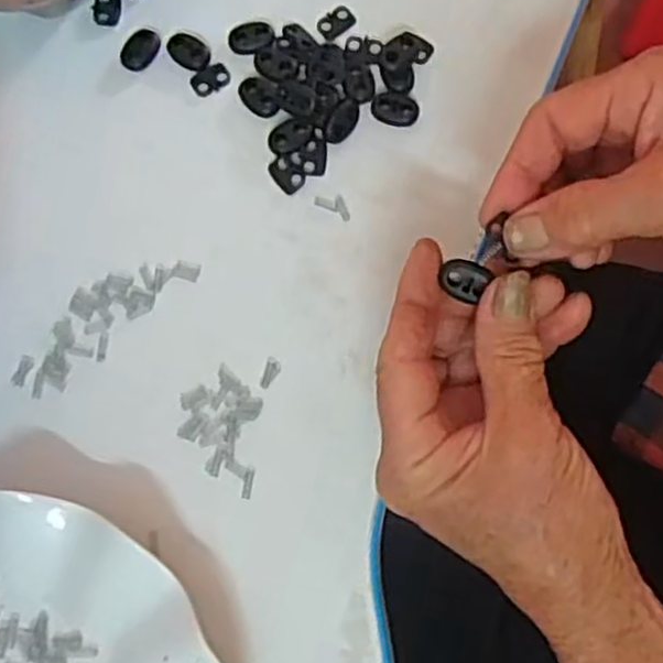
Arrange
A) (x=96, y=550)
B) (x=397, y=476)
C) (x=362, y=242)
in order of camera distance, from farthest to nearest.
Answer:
(x=362, y=242), (x=96, y=550), (x=397, y=476)

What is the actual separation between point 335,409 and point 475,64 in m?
0.18

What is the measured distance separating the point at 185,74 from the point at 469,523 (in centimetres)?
24.5

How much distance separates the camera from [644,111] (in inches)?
10.72

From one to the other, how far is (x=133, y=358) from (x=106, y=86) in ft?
0.43

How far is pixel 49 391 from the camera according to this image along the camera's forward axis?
0.36 m

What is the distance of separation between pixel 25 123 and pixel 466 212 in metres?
0.21

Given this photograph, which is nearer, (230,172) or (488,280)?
(488,280)

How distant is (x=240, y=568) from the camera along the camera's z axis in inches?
13.50

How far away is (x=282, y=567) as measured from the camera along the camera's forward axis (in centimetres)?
34.0

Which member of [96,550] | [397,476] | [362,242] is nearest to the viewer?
[397,476]

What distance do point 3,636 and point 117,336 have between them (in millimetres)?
124

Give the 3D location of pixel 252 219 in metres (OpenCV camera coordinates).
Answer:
(-0.035, -0.050, 0.376)

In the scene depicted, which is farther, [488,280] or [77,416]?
[77,416]

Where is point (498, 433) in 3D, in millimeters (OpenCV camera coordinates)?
(56, 34, 277)

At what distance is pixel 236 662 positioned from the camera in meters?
0.34

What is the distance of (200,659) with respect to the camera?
0.31m

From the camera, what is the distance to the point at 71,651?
13.29 inches

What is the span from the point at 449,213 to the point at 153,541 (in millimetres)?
186

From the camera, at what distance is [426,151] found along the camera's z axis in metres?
0.38

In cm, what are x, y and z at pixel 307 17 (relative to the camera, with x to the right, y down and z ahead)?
(-1.1, -15.1, 39.6)

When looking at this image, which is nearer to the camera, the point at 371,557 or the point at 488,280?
the point at 488,280

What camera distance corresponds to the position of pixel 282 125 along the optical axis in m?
0.38
